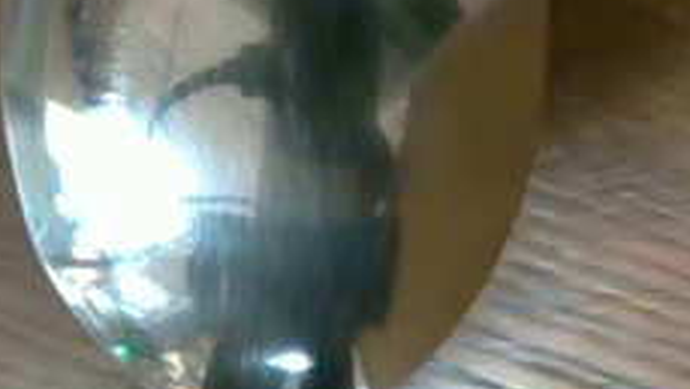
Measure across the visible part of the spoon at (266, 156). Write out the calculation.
Physical size ≈ 4.3 cm
Edges: (13, 156), (528, 156)
Apparent size = 528 − 13 = 515 px
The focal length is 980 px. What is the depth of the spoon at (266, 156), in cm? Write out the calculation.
Depth = focal length × physical size ÷ apparent size = 980 × 4.3 ÷ 515 = 8.2 cm
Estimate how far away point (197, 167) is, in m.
0.08
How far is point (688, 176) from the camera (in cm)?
9.1
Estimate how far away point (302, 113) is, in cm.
7.7
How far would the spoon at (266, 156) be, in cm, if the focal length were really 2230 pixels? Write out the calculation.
Depth = focal length × physical size ÷ apparent size = 2230 × 4.3 ÷ 515 = 18.6 cm
